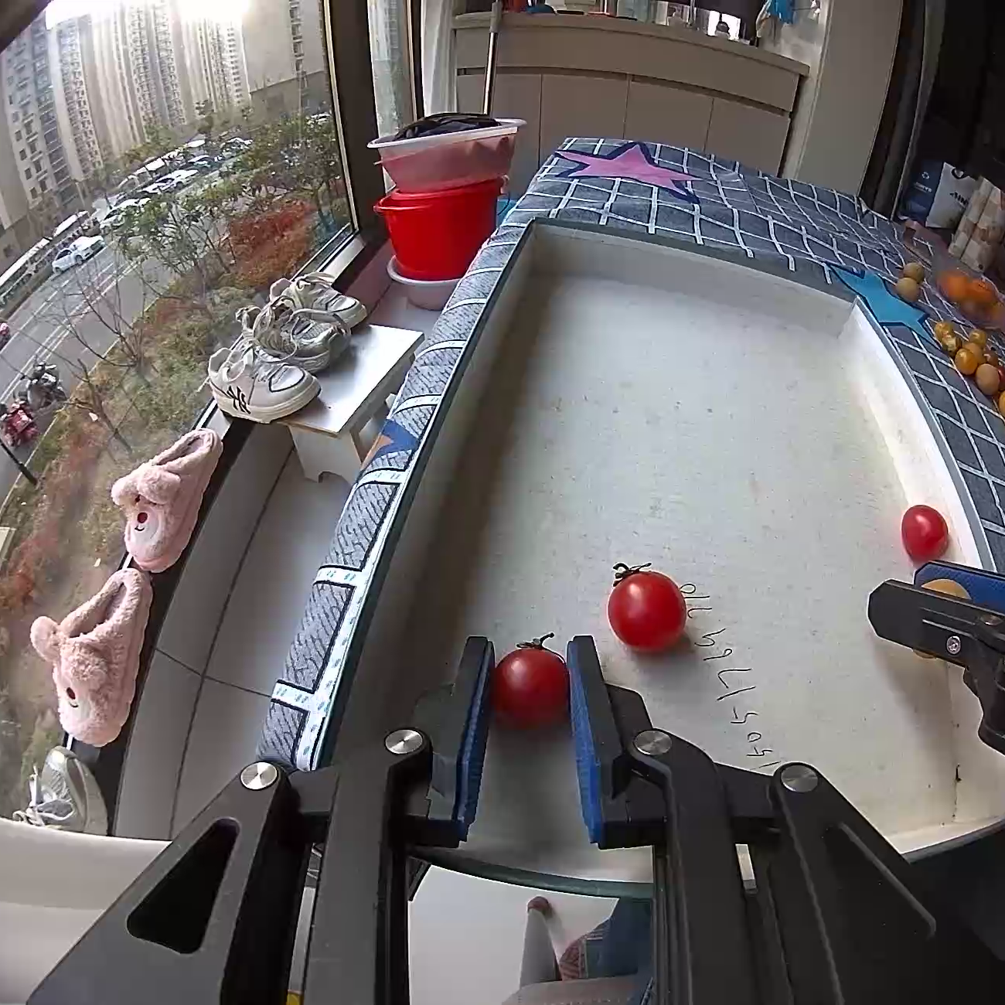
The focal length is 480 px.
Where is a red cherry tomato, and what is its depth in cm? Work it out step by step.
Location: (531, 686)
Edge pixels: (526, 641), (532, 727)
Size in the image = √((532 - 526)² + (727 - 641)²) = 86 px
Physical size ≈ 2.1 cm
Distance = focal length × physical size / size in the image = 480 × 2.1 / 86 = 11.7 cm
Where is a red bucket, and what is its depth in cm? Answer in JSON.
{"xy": [442, 225], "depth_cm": 96.6}
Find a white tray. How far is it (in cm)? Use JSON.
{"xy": [682, 256], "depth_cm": 23.3}
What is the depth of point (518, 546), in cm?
15.2
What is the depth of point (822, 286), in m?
0.22
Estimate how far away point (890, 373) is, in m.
0.19
